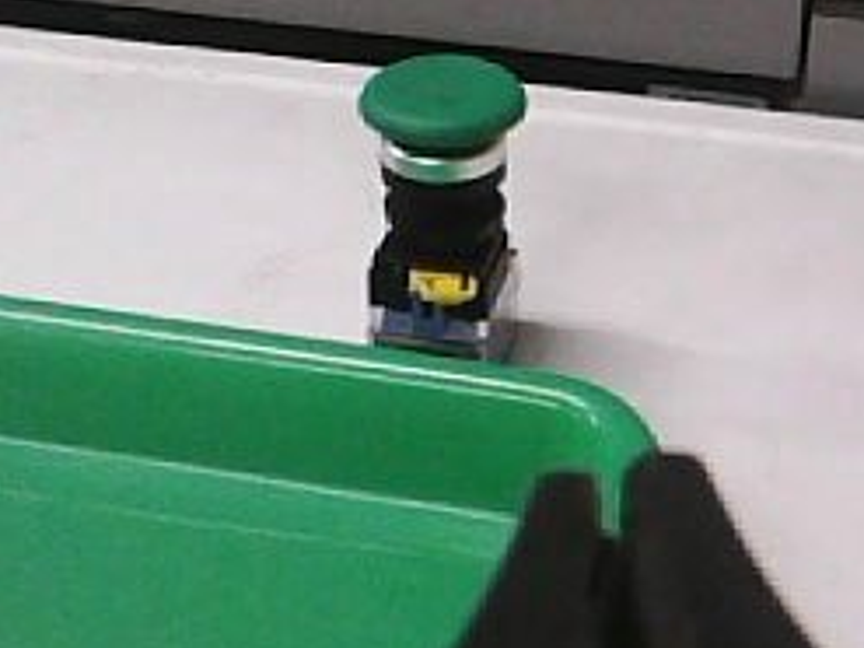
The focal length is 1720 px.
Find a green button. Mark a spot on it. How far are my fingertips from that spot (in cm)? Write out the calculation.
Where the fingertips would meet: pixel (645, 597), depth ≈ 11.7 cm
Green button: pixel (438, 103), depth ≈ 39.0 cm
Forward = object depth − fingertip depth = 39.0 − 11.7 = 27.3 cm
Right of the fingertips ≈ -4.0 cm
Down from the fingertips ≈ -3.7 cm
Distance = √(forward² + right² + down²) = √(27.3² + (-4.0)² + (-3.7)²) = 27.8 cm
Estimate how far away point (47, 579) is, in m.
0.358
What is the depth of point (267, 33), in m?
0.585
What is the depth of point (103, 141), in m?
0.523
